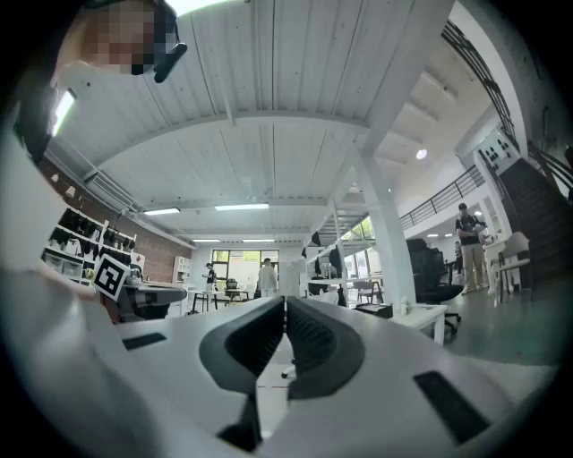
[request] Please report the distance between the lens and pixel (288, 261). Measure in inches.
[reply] The depth is 219.5 inches.
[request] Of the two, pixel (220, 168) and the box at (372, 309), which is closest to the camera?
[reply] The box at (372, 309) is in front.
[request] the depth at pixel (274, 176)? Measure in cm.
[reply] Around 244.8 centimeters.
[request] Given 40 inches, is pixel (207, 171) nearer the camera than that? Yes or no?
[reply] no
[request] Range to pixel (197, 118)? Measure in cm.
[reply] Around 122.2 centimeters.
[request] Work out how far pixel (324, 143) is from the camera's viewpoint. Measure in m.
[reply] The depth is 1.791 meters.
